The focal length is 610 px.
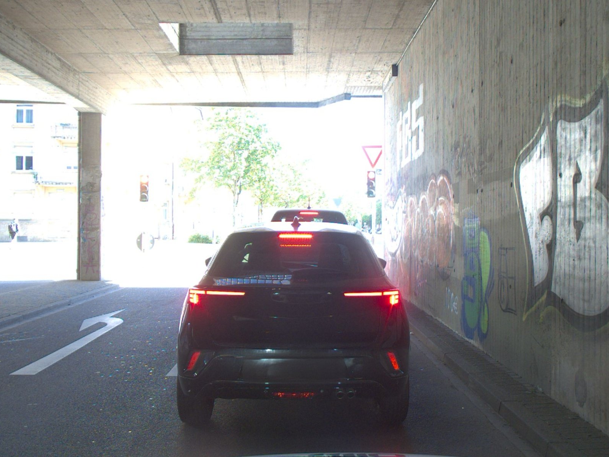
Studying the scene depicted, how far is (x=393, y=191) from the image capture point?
14.4 metres

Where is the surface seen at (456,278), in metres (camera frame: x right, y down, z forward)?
(2.15, 0.68, 8.64)

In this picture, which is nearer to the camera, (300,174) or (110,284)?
(110,284)

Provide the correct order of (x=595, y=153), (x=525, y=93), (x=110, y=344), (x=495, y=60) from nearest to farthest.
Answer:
(x=595, y=153) → (x=525, y=93) → (x=495, y=60) → (x=110, y=344)

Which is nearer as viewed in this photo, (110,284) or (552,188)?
(552,188)

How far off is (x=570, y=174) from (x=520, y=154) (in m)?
1.20

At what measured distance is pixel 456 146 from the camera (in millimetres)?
8610

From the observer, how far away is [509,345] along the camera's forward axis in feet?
21.1

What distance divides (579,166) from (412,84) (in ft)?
24.2

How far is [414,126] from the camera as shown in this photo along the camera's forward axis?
1167cm

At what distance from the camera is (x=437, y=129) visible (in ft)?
32.1

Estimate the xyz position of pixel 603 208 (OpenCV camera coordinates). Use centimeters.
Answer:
(219, -14, 444)

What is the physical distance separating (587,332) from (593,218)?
32.9 inches

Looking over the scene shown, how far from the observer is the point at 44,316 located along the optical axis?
1022 cm

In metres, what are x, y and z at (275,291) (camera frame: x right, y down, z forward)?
(-0.20, 0.41, 4.24)

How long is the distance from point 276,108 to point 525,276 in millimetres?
12665

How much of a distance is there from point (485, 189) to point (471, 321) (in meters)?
1.71

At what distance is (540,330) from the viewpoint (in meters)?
5.59

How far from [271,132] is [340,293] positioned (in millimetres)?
51504

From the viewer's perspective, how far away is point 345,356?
13.9 feet

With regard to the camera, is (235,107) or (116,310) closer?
(116,310)

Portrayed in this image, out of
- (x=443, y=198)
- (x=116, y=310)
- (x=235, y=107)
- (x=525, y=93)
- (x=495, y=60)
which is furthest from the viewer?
(x=235, y=107)

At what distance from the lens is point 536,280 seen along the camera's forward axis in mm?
5688
